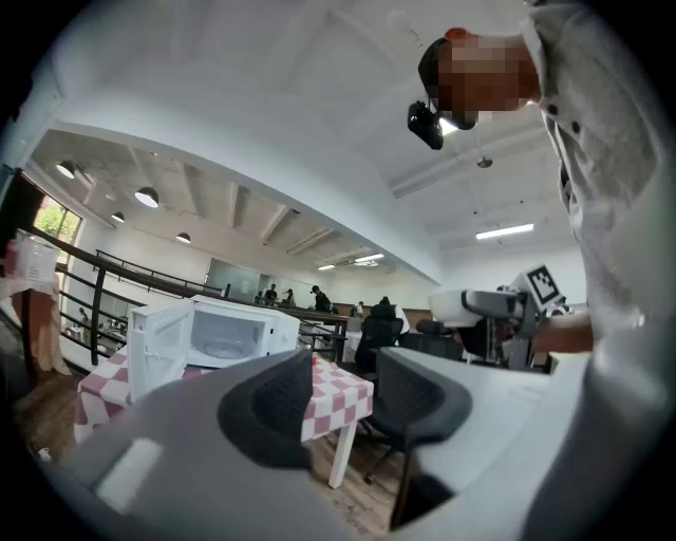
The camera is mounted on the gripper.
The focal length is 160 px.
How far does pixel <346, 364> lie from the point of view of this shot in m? 1.70 meters.
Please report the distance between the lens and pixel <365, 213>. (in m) 2.60 meters.
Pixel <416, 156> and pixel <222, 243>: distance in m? 7.00 meters.
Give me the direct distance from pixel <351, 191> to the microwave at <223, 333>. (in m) 2.50 meters.
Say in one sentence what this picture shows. It shows a gripper camera's view of a bright, high-ceilinged room with a checked table, an open appliance and a person standing close by on the right.
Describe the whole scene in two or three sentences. A wide fisheye view from a gripper shows a large white room with a sloping ceiling, hanging lamps and a dark railing. A white microwave with its door open sits on a table with a pink and white checked cloth, and there are office chairs and a few people further back. On the right stands a person in a light shirt whose face is blurred out, near a device bearing a black and white square marker.
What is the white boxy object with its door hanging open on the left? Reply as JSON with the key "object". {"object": "microwave"}
